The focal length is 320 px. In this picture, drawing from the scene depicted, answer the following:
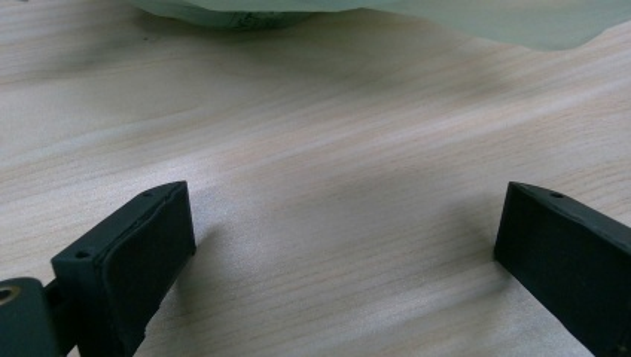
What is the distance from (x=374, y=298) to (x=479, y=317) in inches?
1.18

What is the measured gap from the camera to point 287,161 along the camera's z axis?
0.113 m

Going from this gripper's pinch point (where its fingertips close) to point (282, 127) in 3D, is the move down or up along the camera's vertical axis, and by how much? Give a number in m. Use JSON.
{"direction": "up", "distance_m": 0.027}

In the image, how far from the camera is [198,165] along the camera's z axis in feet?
0.371

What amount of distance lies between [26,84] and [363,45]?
0.141 metres

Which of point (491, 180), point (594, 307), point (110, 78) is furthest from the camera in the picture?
point (110, 78)

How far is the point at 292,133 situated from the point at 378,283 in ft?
0.195

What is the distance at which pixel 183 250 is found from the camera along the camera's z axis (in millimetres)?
82

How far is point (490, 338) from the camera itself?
8.8cm

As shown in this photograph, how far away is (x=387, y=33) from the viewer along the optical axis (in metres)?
0.140

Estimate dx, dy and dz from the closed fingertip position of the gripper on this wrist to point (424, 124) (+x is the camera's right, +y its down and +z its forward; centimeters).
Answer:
(3.1, -2.8, 0.5)

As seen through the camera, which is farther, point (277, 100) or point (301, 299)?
point (277, 100)

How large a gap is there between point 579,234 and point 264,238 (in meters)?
0.079

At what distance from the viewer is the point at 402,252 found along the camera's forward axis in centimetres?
9.9

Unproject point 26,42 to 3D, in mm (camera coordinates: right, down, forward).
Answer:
(-128, -60, 142)

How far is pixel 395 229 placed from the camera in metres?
0.102

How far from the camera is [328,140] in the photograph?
11.7 cm

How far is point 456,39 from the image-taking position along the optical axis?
138mm

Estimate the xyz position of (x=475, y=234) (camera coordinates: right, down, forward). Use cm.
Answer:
(5.0, 1.7, 10.1)

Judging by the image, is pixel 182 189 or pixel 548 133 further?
pixel 548 133

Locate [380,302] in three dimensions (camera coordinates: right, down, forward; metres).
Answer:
(0.019, 0.036, 0.093)

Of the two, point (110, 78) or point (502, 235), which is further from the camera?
point (110, 78)

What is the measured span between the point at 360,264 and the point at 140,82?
4.40 inches

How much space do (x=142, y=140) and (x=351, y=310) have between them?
0.094m

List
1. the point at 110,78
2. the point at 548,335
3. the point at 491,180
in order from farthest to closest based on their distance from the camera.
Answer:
the point at 110,78 → the point at 491,180 → the point at 548,335

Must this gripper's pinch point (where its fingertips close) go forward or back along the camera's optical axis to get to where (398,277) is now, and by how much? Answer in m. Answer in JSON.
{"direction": "back", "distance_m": 0.018}

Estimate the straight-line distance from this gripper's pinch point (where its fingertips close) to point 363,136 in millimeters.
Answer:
25
